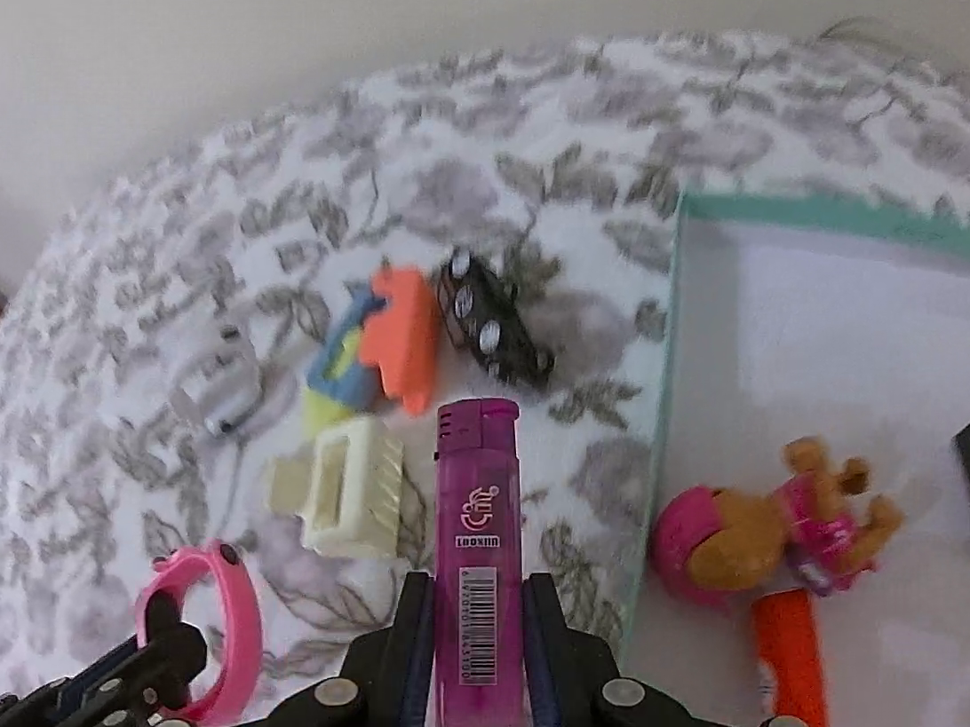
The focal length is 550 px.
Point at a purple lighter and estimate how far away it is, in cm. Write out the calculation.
Pixel: (479, 475)
Endpoints: (436, 568), (521, 566)
Apparent span = √((521 - 436)² + (568 - 566)²) = 85 px
Real span ≈ 1.9 cm
Distance from the camera = focal length × real span / apparent span = 550 × 1.9 / 85 = 12.3 cm
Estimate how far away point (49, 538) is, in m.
0.309
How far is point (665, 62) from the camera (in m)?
0.290
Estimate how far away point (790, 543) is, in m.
0.142
